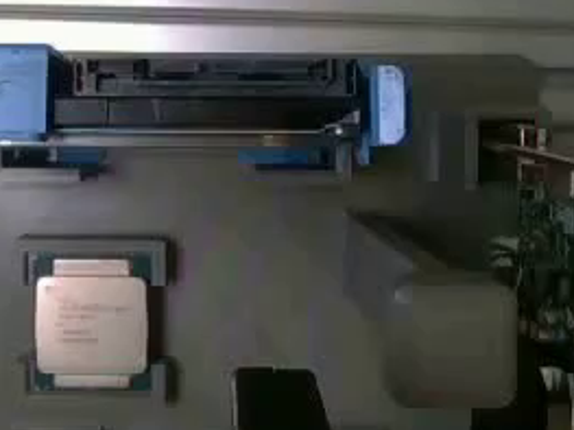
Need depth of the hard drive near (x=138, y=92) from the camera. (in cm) Close to 18.0 centimetres.
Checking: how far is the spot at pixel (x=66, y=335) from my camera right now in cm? The camera is 31.9 centimetres from the spot at pixel (x=66, y=335).
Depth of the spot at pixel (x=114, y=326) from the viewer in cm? Its depth is about 32.1 centimetres.
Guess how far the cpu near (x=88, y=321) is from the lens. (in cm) I'd say 32.0 centimetres.
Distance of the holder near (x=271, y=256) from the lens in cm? Maybe 33.6 centimetres.
